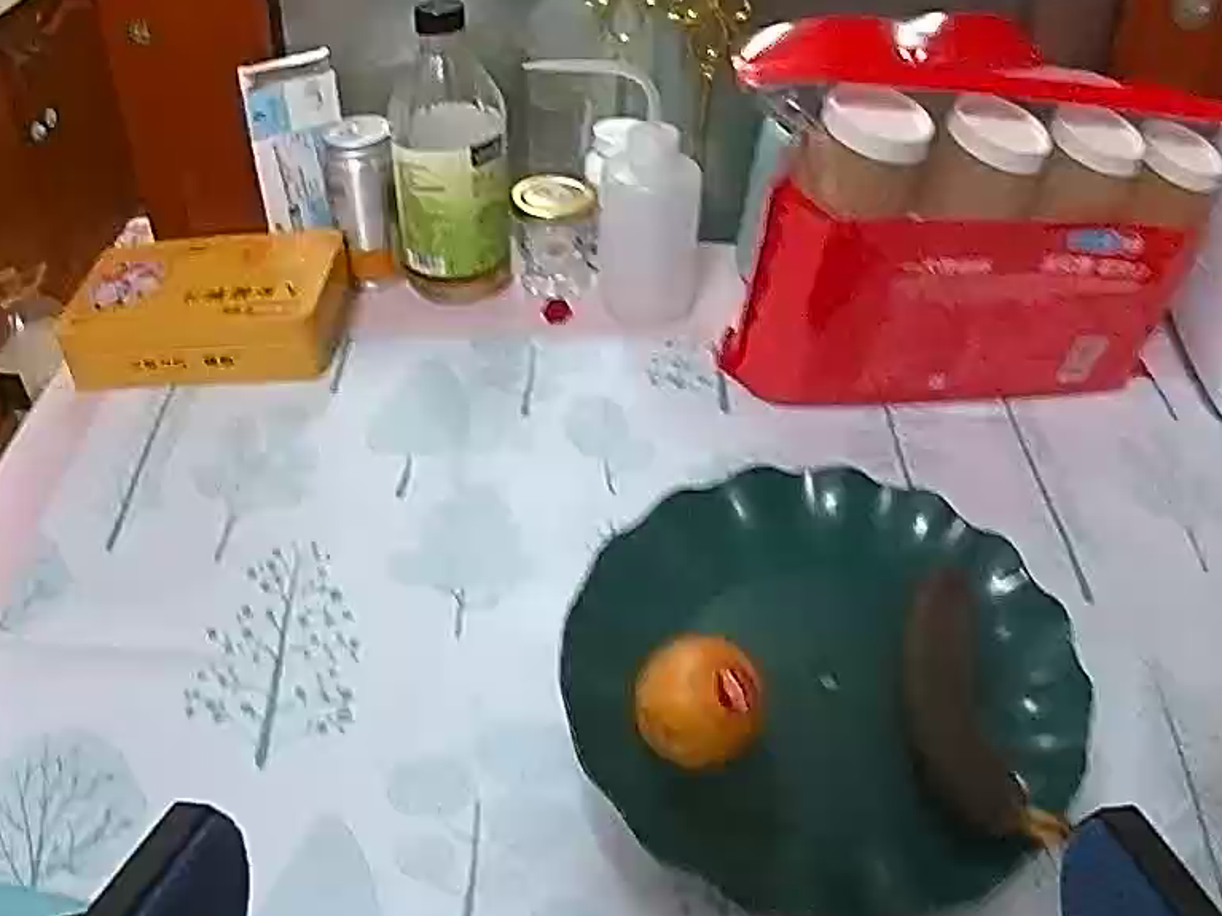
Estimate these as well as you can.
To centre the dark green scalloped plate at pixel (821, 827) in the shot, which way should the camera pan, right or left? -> right
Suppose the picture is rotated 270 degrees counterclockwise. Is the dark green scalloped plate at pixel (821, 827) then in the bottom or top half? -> bottom
